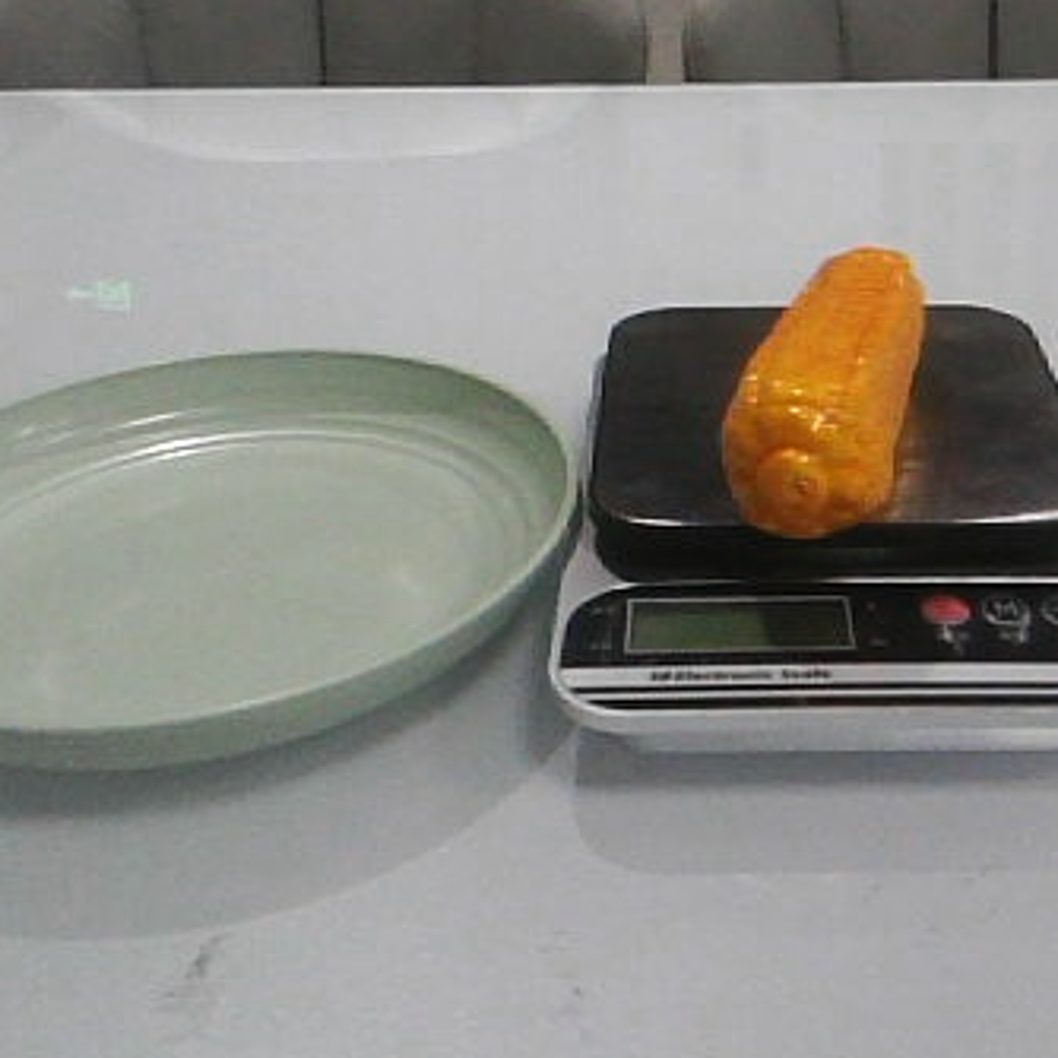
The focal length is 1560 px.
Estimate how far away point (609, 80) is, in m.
1.120
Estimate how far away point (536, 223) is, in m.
0.736
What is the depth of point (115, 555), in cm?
44.0
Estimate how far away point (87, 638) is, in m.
0.402
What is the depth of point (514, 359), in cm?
59.0
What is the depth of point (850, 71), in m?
1.205
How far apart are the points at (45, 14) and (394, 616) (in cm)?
86.4
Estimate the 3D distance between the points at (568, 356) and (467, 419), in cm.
11.0
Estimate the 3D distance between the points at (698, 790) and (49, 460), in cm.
24.2
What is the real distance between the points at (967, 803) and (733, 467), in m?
0.094
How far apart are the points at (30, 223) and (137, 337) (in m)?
0.180
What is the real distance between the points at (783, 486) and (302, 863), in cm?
13.5
